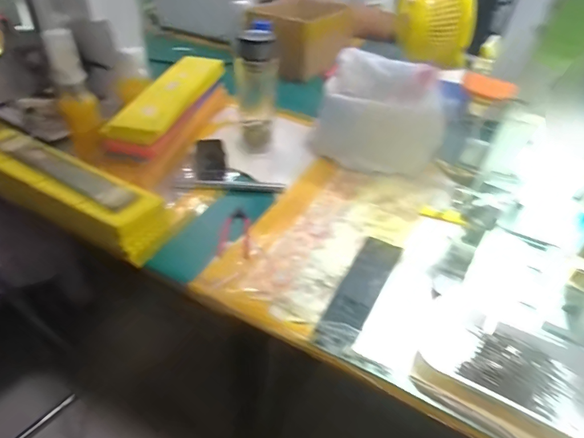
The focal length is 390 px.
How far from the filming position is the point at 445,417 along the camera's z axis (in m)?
0.384

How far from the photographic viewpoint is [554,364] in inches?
16.16

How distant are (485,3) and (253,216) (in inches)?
95.78

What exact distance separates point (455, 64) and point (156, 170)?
82.1 cm

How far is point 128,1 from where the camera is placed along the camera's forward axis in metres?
0.795

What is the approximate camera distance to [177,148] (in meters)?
0.726

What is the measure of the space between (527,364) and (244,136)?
22.77 inches

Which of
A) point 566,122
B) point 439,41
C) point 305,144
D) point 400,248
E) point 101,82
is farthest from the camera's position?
point 439,41

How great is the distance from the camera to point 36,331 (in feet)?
3.007

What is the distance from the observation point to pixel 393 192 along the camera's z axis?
2.167 ft

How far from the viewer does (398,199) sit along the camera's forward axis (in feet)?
2.123

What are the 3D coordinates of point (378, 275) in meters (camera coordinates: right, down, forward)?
(0.113, 0.074, 0.514)

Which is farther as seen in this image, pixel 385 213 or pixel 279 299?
pixel 385 213

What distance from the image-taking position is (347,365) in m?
0.421

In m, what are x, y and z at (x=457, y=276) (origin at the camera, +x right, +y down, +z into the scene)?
(0.200, 0.069, 0.476)

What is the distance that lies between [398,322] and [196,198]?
0.354 metres

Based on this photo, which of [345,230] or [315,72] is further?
[315,72]

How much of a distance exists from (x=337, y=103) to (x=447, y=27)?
0.550 m

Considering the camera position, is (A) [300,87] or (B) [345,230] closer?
(B) [345,230]

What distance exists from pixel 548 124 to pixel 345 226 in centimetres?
28.4

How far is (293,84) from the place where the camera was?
3.557 feet

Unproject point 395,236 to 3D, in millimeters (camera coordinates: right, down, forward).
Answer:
(151, 26, 578)

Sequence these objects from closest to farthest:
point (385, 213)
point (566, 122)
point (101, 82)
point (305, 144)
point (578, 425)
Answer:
1. point (578, 425)
2. point (566, 122)
3. point (385, 213)
4. point (305, 144)
5. point (101, 82)
